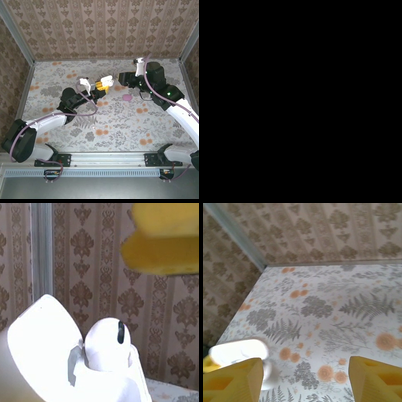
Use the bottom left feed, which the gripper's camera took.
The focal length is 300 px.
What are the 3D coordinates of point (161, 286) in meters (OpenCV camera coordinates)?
(0.144, -0.037, 0.704)

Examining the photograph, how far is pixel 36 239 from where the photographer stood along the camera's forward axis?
31.55 inches

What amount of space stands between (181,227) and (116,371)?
6.3cm

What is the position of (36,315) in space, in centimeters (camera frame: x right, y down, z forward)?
(-1.6, 0.3, 7.9)

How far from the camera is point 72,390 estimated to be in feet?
0.228

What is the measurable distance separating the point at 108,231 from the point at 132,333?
26.0cm

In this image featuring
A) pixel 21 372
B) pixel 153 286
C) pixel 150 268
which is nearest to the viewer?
pixel 21 372

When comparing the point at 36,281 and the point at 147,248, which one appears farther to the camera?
the point at 36,281

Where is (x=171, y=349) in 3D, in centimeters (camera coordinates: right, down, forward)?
(17.4, 11.5, 72.7)

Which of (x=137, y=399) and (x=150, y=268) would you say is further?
(x=150, y=268)

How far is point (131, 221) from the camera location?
70.3 centimetres

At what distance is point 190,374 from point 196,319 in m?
0.139

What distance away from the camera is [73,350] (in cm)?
8.8

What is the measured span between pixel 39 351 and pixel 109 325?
0.031 meters

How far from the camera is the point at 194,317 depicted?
0.684 m

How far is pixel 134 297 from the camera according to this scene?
74.0 centimetres

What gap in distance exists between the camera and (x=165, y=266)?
0.177 metres

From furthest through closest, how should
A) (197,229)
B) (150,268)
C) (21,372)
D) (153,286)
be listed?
(153,286), (150,268), (197,229), (21,372)

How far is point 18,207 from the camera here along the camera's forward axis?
0.739m

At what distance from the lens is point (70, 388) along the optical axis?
0.070m

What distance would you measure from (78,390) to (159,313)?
2.186 feet

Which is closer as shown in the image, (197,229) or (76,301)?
(197,229)
